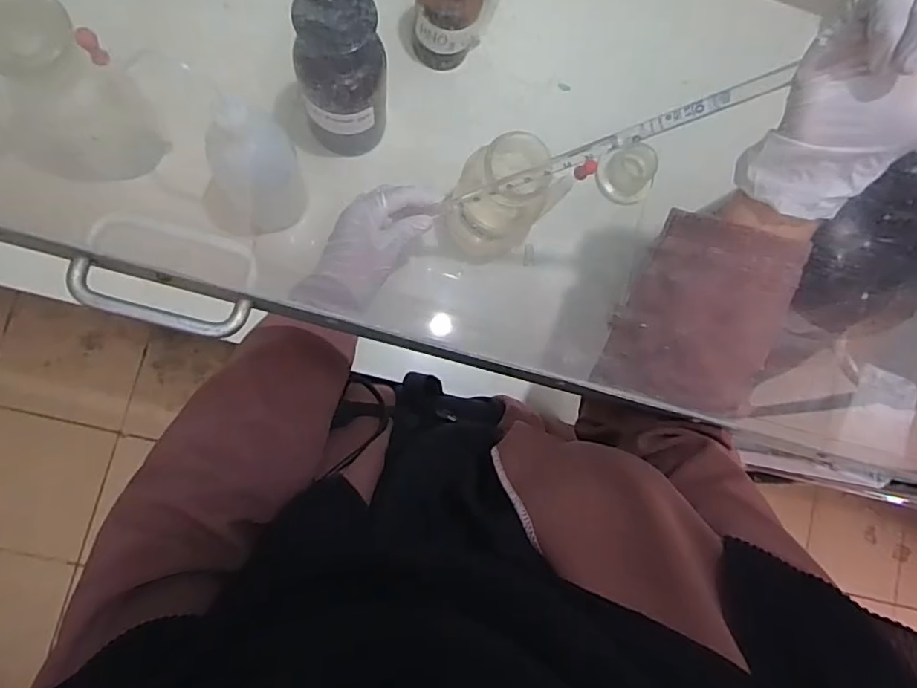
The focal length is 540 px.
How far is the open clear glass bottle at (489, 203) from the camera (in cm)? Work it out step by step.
Endpoints: (533, 134), (466, 257)
Actual size: about 13.7 cm
Size in the image = sqrt((533 - 466)^2 + (257 - 134)^2) = 140 px
Depth = focal length * actual size / size in the image = 540 * 13.7 / 140 = 52.8 cm
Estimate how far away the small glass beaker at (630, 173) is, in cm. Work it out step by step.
Endpoints: (595, 173), (656, 173)
Actual size: about 7.0 cm
Size in the image = 656 - 595 = 61 px
Depth = focal length * actual size / size in the image = 540 * 7.0 / 61 = 62.0 cm
